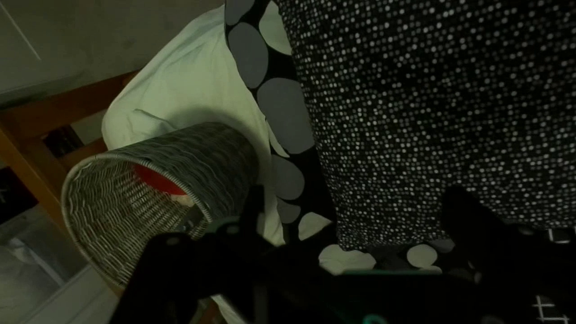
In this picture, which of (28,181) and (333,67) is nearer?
(333,67)

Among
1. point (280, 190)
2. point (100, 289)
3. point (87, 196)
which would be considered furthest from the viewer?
point (100, 289)

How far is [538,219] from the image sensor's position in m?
0.403

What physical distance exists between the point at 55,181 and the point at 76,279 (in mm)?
616

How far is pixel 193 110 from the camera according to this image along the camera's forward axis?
2.177 feet

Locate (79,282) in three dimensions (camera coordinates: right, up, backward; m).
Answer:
(-0.750, -0.426, -1.175)

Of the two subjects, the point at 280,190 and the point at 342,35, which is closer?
the point at 342,35

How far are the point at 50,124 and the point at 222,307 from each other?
0.653m

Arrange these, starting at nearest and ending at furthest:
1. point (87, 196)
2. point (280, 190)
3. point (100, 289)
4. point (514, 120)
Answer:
point (514, 120)
point (87, 196)
point (280, 190)
point (100, 289)

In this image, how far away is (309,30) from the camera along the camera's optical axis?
39.2 cm

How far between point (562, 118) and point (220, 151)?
0.457m

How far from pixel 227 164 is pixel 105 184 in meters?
0.210

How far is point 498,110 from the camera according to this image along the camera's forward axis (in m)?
0.353

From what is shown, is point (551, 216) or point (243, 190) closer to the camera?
point (551, 216)

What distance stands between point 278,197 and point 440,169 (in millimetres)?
334

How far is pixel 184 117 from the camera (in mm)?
677

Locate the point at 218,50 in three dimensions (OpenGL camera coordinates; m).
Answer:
(-0.129, 0.202, -0.589)

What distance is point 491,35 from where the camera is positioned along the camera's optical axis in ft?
1.055

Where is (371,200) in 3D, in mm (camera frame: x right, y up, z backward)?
(114, -53, -463)

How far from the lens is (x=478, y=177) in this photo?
394 mm

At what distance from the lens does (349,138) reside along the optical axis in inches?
16.88

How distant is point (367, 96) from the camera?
39.0cm

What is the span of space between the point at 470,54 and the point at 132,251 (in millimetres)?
611
